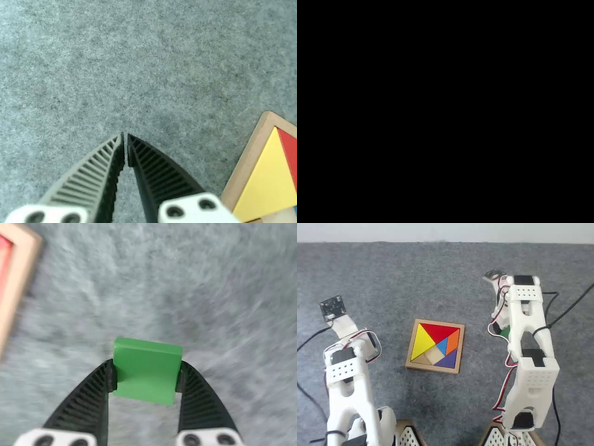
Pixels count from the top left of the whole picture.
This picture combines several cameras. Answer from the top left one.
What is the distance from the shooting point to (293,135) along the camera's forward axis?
186 mm

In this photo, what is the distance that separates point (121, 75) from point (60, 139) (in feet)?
0.251

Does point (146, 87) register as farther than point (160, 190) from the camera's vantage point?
Yes

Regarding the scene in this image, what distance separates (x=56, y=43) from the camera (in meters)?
0.188

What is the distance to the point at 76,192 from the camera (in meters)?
0.083

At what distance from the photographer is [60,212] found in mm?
70

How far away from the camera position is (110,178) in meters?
0.093

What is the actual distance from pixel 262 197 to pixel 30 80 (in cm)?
22.1

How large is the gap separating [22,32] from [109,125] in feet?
0.371

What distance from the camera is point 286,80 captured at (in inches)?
8.00

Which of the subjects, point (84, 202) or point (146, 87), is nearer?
point (84, 202)

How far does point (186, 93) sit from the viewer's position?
0.192 meters

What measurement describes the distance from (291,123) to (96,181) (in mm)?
191

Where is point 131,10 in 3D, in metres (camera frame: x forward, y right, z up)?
(0.199, -0.015, 0.096)

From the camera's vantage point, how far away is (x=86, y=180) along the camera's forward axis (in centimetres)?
9.0

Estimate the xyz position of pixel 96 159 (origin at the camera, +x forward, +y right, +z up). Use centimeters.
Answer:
(10.6, -2.6, -2.4)

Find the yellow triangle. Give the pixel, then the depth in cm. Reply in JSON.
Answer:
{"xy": [271, 178], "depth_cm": 18.0}

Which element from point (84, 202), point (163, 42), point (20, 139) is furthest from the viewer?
point (163, 42)
